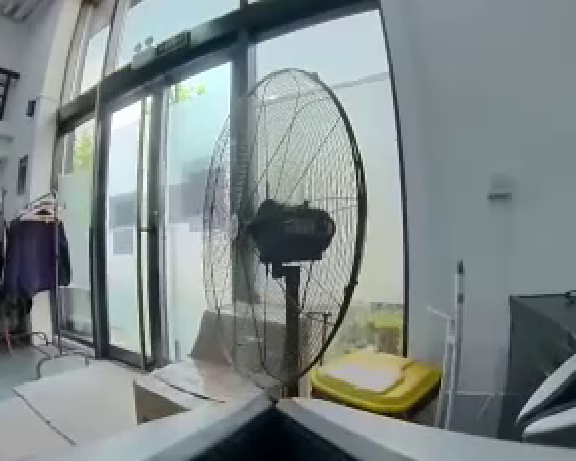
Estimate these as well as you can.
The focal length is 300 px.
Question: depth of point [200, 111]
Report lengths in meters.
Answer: 2.09 m

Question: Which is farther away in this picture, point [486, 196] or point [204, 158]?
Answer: point [204, 158]

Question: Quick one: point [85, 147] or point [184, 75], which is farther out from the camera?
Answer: point [85, 147]

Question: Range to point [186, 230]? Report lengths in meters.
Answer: 2.04 m

